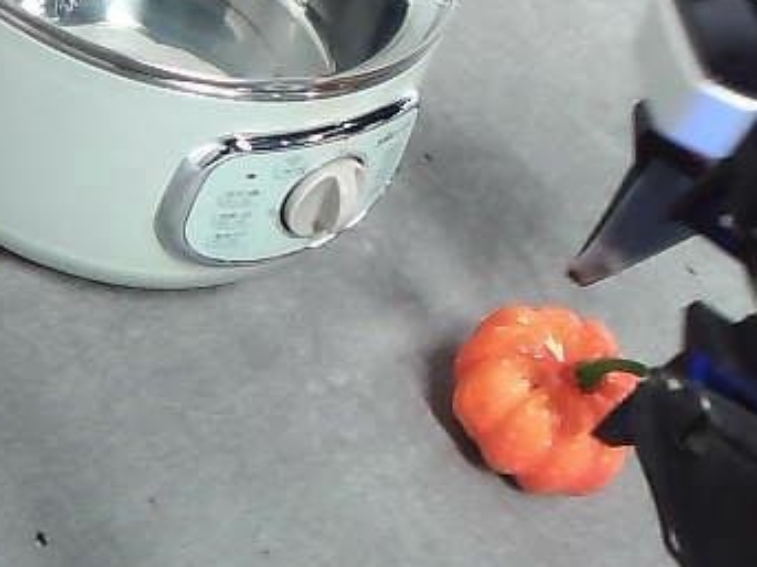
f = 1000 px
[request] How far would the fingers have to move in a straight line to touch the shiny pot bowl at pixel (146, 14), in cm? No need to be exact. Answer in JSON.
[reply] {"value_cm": 43}
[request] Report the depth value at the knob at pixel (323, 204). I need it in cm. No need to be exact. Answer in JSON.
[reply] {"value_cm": 40}
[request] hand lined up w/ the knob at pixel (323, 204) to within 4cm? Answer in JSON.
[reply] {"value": false}
